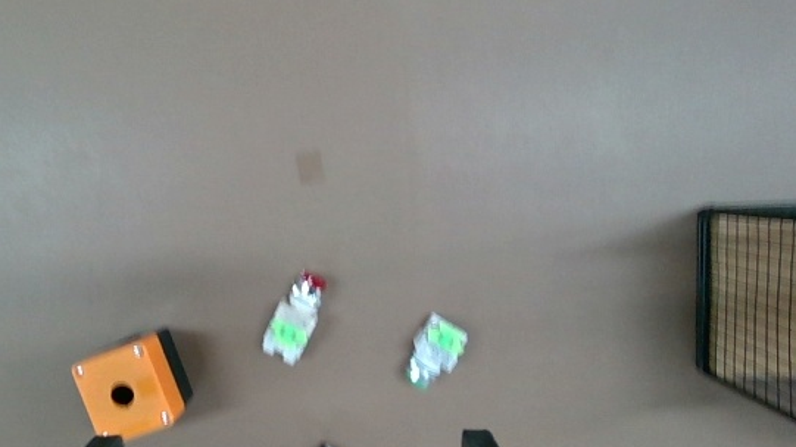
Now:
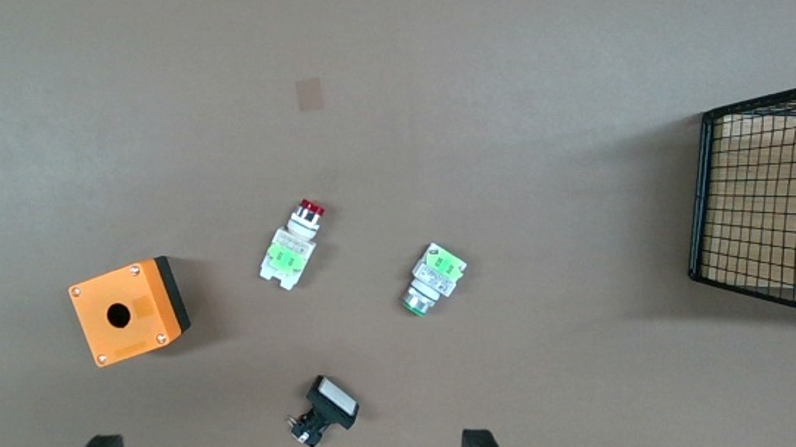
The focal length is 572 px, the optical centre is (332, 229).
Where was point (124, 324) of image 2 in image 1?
[127, 403]
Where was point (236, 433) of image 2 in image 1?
out of view
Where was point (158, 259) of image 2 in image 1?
[160, 334]
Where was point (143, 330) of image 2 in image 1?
[147, 408]
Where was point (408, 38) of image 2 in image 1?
[409, 113]
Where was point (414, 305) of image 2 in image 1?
[415, 377]
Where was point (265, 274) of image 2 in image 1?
[268, 348]
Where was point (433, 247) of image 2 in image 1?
[434, 320]
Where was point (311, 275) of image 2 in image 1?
[313, 347]
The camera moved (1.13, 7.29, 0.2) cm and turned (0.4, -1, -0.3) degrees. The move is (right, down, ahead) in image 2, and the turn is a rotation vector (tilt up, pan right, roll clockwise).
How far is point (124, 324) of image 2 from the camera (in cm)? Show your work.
In image 1: (127, 403)
Lens distortion: small
Corrected for the turn = (127, 403) rotated by (-0.4, 1, 0.3) degrees = (137, 405)
Shift in y = 405 - 324 = 81 px
Pixels from centre = 405 - 229 = 176 px
Depth = (focal length * move down - pixels from centre * move ahead) / shift = (572 * 7.29 - 176 * 0.2) / 81 = (4169.88 - 35.2) / 81 = 4134.68 / 81 = 51.0 cm
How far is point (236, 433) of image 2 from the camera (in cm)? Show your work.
In image 1: out of view, so can't triangulate
Estimated depth: about 56.3 cm
